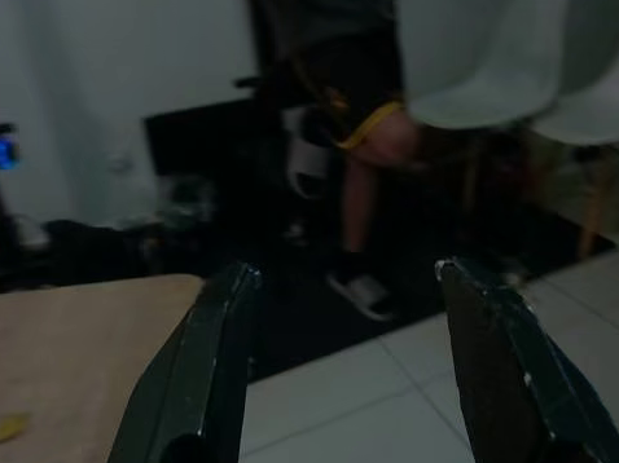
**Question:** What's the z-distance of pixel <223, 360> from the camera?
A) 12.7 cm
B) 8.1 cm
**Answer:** B

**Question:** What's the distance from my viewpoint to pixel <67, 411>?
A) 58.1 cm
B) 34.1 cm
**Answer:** B

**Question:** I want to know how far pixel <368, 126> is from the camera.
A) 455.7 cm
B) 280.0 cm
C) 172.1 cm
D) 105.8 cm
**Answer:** D

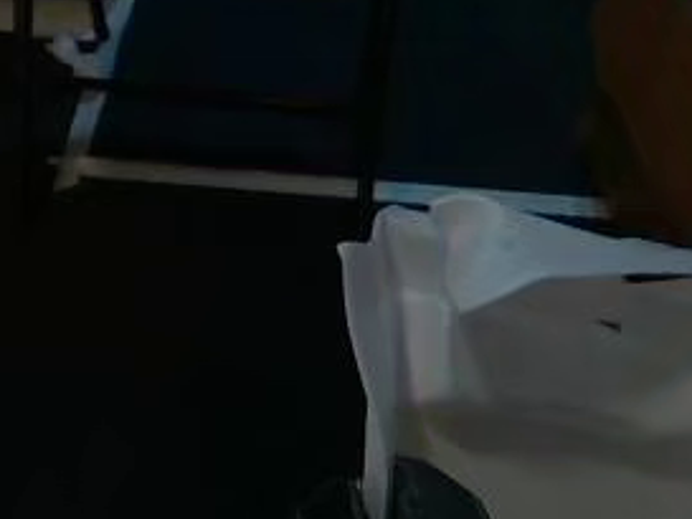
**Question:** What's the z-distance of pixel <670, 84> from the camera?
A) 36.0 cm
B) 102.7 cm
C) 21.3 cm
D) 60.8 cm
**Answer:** B

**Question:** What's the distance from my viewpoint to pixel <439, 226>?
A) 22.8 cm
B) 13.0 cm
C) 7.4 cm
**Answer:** B

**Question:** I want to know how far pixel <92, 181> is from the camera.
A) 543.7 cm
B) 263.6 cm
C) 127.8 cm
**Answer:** C

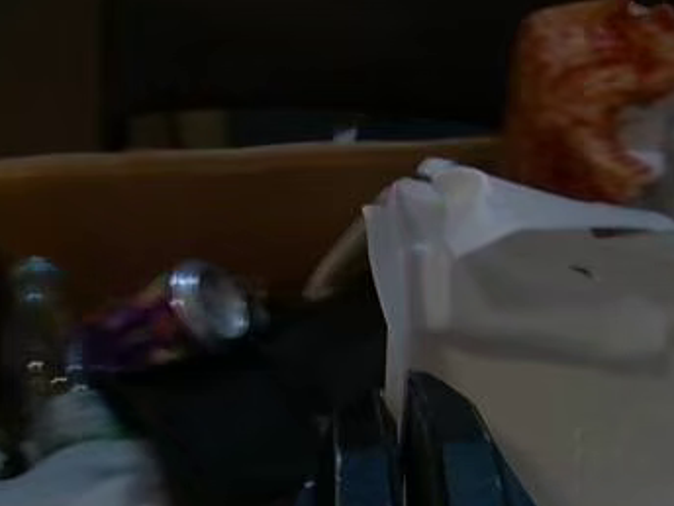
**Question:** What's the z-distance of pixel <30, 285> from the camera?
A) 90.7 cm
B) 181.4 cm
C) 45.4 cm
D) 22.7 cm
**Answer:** C

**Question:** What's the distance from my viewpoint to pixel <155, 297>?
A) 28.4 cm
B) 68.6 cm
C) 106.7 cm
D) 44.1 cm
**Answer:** D

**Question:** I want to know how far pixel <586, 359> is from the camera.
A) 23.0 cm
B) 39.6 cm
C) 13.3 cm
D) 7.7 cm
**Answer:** C

